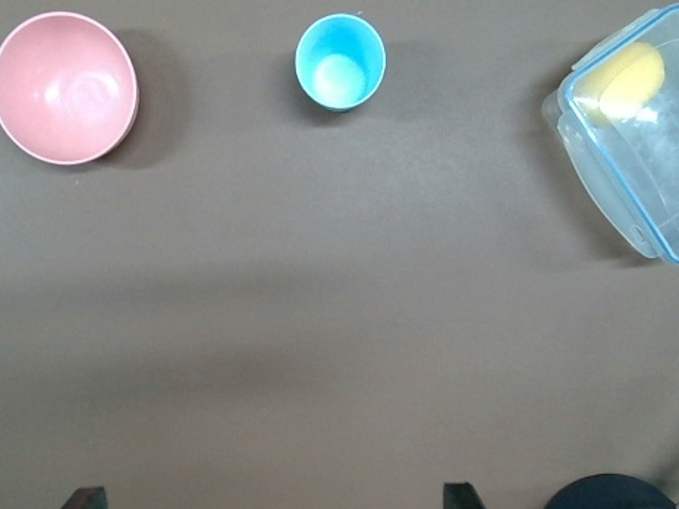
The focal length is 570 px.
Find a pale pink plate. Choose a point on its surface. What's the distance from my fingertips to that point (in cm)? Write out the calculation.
Where the fingertips would meet: pixel (278, 492), depth ≈ 16.4 cm
Pale pink plate: pixel (63, 78), depth ≈ 54.9 cm
Forward = object depth − fingertip depth = 54.9 − 16.4 = 38.5 cm
Right of the fingertips ≈ -23.5 cm
Down from the fingertips ≈ -26.2 cm
Distance = √(forward² + right² + down²) = √(38.5² + (-23.5)² + (-26.2)²) = 52.2 cm
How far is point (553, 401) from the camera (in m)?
0.587
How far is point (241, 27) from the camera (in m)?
0.554
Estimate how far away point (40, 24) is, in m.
0.513
